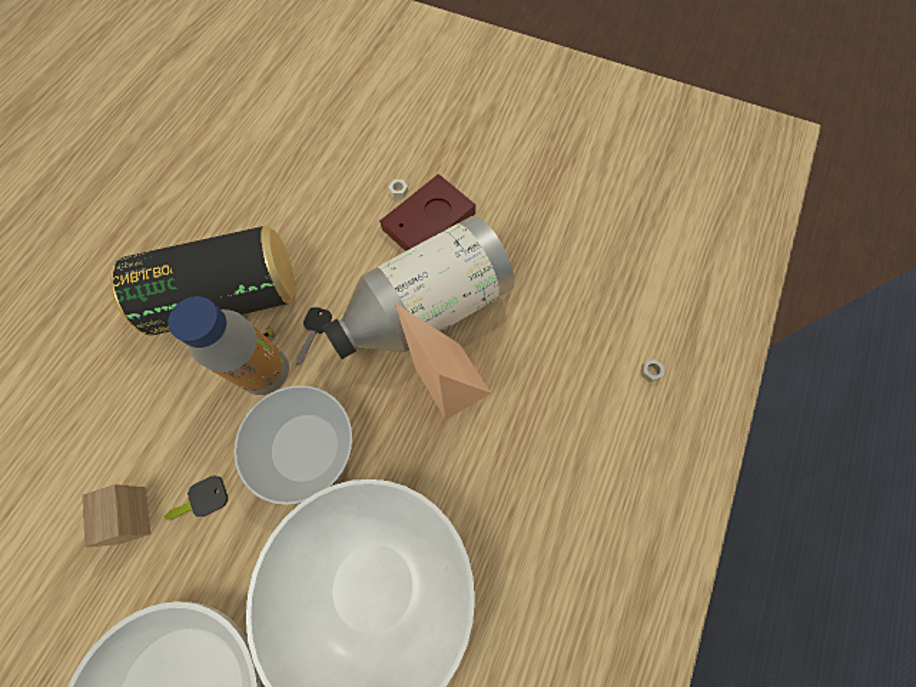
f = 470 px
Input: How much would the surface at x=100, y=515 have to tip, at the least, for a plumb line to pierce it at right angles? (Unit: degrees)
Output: Roughly 0 deg
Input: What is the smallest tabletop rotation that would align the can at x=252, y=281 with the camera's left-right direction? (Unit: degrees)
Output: Roughly 15 deg
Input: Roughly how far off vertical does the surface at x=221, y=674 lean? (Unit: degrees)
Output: Roughly 90 deg
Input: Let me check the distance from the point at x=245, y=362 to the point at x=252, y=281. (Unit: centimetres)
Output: Roughly 7 centimeters
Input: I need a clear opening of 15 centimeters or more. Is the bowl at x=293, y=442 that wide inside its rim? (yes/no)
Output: No
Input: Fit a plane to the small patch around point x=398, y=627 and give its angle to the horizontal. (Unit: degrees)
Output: Roughly 4 deg
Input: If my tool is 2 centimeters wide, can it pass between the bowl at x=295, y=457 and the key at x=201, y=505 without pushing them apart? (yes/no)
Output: Yes
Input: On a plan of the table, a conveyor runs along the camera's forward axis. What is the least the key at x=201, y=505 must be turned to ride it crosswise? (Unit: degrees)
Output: Roughly 27 deg
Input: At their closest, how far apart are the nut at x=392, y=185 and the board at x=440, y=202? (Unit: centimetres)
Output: Roughly 1 centimeter
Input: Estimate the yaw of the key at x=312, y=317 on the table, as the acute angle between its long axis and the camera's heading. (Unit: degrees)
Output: Roughly 19 deg
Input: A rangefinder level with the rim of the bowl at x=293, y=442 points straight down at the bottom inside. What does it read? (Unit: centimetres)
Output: Roughly 3 centimeters
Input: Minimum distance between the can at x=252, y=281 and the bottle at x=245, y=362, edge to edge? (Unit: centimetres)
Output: Roughly 2 centimeters
